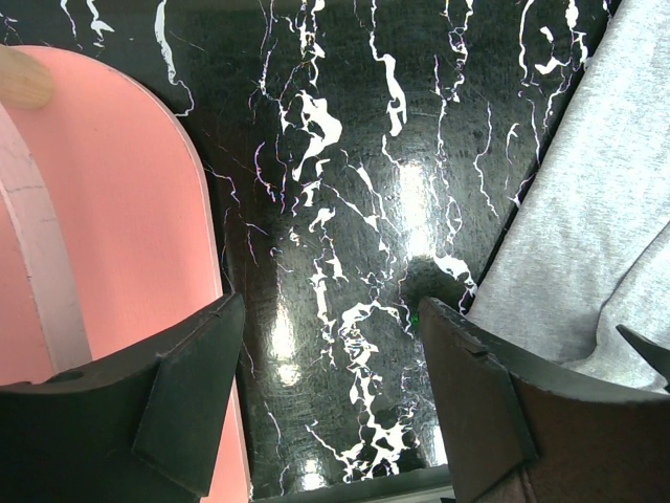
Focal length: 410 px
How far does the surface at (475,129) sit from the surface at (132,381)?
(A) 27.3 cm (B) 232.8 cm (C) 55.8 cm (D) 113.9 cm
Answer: A
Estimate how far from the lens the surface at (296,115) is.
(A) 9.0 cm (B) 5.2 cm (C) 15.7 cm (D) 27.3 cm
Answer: D
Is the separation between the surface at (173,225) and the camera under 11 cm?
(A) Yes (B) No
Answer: B
